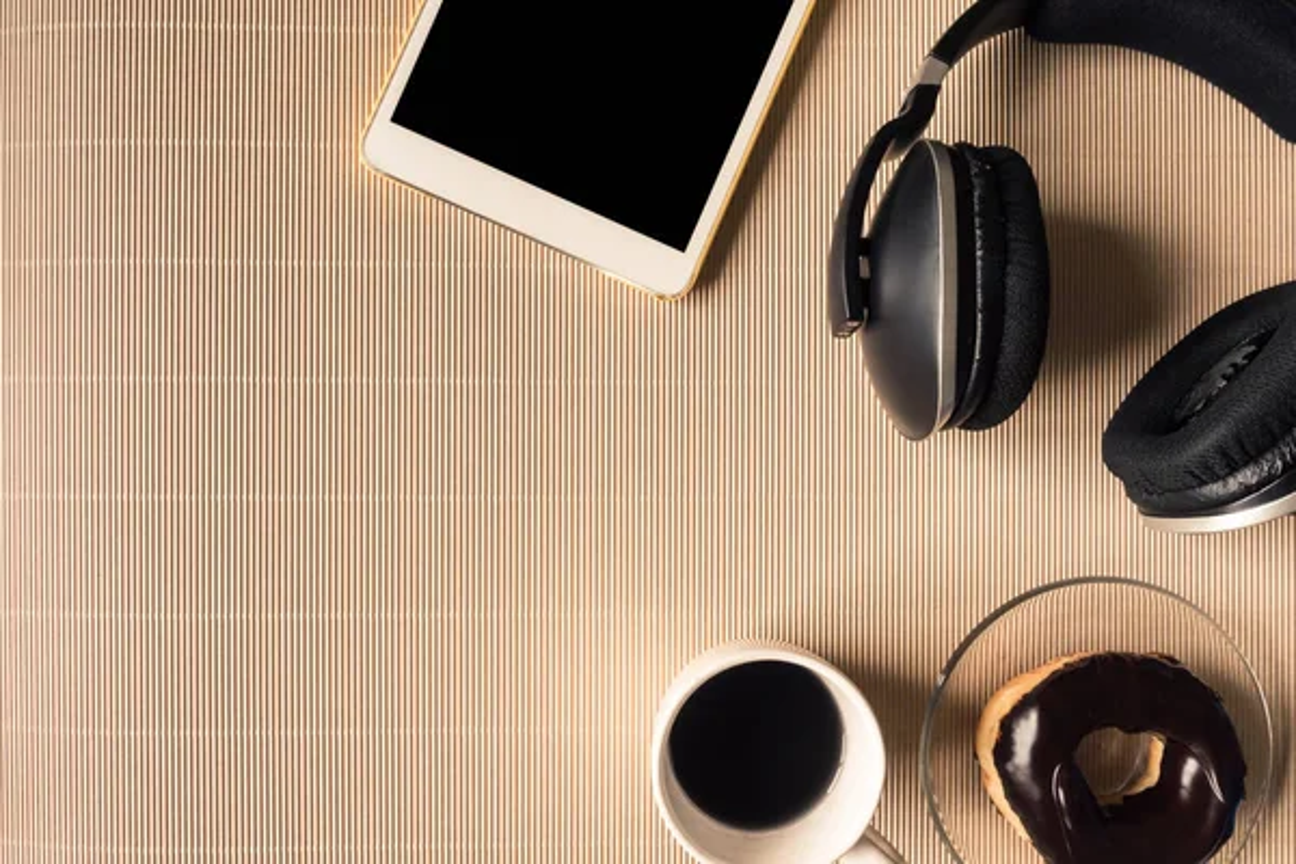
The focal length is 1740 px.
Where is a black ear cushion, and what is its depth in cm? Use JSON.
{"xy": [1016, 286], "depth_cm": 60.5}
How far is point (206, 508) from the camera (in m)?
0.668
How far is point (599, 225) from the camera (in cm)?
65.8
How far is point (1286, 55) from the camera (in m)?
0.635
